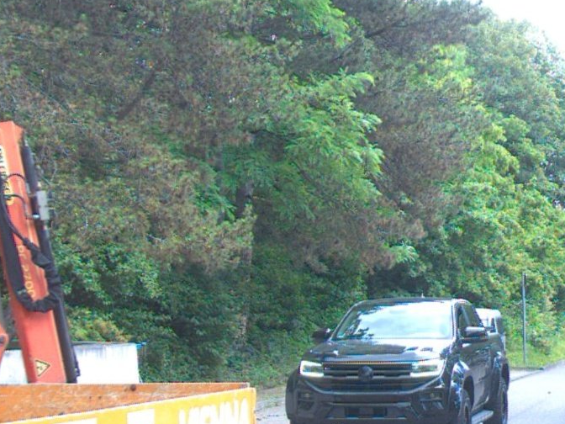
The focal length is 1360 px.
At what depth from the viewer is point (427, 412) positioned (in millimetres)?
14935

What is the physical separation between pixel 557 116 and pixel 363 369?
209 feet

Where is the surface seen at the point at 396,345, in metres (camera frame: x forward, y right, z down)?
(15.64, 1.31, 1.46)

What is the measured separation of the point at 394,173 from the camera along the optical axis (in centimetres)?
3098

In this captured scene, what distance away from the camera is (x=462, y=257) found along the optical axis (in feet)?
143

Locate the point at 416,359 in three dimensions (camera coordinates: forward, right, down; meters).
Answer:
(14.99, 1.47, 1.55)

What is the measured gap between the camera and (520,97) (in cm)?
7459

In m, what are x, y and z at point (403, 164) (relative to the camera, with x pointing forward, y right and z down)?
(30.37, 2.71, -1.01)

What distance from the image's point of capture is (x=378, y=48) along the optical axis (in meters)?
32.2

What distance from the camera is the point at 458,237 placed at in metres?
44.4

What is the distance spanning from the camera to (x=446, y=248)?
43.4m

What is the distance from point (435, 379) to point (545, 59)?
65.3 meters

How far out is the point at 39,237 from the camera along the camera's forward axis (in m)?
7.95

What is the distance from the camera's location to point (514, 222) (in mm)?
45179
